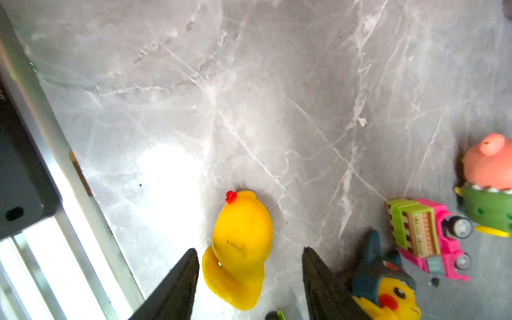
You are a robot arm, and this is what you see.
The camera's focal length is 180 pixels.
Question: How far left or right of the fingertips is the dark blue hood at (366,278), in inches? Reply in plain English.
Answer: The off-center distance of the dark blue hood at (366,278) from the gripper centerline is 3.0 inches to the right.

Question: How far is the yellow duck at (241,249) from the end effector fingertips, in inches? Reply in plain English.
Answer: Measured at the fingertips, my distance to the yellow duck at (241,249) is 0.2 inches.

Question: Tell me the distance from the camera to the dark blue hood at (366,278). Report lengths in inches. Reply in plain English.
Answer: The distance between the lens and the dark blue hood at (366,278) is 4.6 inches.

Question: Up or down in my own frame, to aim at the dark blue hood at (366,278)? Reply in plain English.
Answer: From the wrist cam's viewpoint, getting the tool on the dark blue hood at (366,278) means going down.

